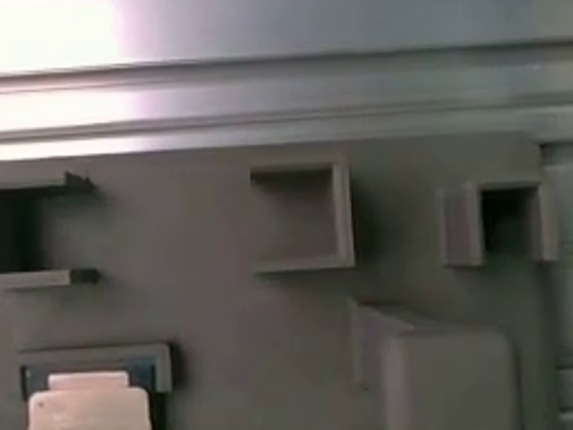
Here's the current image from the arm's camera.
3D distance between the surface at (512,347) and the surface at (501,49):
0.18 m
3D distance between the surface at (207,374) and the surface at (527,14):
0.19 m
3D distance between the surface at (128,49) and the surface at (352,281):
0.12 m
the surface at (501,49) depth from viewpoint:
0.34 m
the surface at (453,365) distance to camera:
0.19 m
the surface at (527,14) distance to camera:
0.34 m
